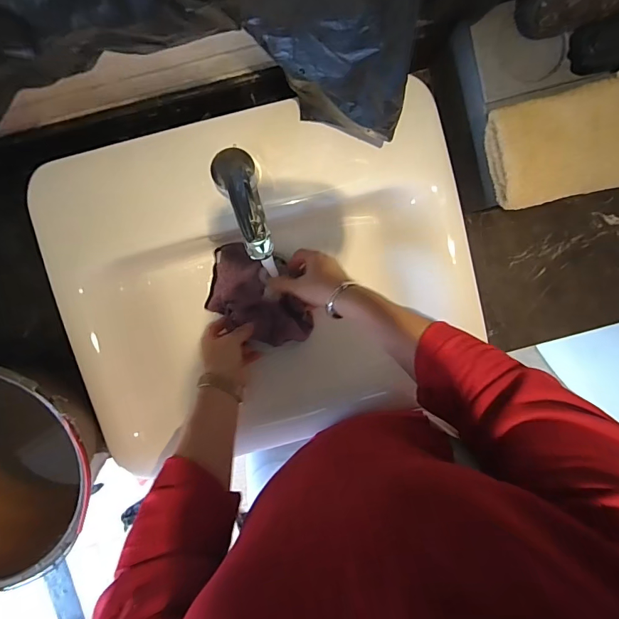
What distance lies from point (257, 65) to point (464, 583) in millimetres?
554

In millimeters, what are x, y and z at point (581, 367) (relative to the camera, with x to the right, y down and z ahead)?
(819, 175, 1229)

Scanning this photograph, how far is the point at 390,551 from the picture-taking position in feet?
0.752

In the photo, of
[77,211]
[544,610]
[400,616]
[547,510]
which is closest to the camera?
[544,610]

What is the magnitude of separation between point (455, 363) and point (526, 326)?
349 millimetres

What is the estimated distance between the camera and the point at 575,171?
0.475 m

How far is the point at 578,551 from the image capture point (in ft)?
0.646

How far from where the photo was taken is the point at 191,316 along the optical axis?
61.5 cm

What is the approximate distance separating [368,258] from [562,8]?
1.193 feet

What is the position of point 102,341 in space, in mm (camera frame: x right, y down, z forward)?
(-281, 44, 555)

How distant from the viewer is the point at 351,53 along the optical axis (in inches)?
14.43

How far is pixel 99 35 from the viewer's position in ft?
1.015

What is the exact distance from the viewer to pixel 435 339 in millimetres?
422

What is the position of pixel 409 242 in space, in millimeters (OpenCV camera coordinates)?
(146, -97, 596)

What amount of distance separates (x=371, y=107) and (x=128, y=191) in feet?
1.131

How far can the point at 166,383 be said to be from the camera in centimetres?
58.6

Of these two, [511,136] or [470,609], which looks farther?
[511,136]

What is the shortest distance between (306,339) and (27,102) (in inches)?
17.59

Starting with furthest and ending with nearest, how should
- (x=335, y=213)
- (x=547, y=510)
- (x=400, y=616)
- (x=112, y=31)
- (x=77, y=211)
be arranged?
(x=335, y=213)
(x=77, y=211)
(x=112, y=31)
(x=547, y=510)
(x=400, y=616)

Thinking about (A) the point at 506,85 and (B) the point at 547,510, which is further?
(A) the point at 506,85

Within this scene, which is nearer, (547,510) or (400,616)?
(400,616)

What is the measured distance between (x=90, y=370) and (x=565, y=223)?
29.40 inches

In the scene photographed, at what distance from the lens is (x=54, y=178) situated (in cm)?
50.9
